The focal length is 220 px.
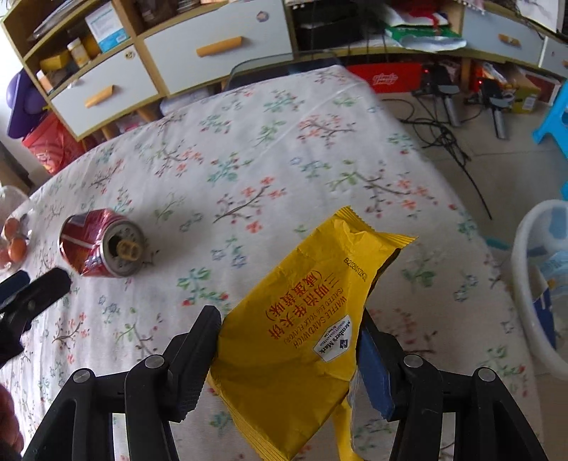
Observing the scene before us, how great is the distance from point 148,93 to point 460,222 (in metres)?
0.796

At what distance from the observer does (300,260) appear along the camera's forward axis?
0.358 feet

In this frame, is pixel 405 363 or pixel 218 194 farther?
pixel 218 194

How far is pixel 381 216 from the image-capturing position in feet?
0.583

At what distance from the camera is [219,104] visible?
0.269 metres

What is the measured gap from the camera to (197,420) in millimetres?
125

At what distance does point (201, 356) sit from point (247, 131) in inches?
9.22

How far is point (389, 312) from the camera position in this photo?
0.466 feet

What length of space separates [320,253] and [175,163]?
0.227 meters

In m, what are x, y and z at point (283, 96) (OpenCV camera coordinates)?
(0.001, -0.163, 0.249)

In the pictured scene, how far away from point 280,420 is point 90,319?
0.210 m

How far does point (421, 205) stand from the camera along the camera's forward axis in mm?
175

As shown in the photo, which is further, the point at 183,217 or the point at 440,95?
the point at 440,95

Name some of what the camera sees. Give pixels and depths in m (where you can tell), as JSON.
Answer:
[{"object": "white bin", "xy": [532, 283]}, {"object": "yellow snack wrapper", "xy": [305, 319], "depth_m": 0.099}]

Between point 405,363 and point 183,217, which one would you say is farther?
point 183,217

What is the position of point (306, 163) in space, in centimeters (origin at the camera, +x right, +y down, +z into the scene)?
(2.2, -7.0, 21.9)

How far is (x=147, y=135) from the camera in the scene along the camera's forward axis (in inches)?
11.40

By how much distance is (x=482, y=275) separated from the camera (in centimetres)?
13.6
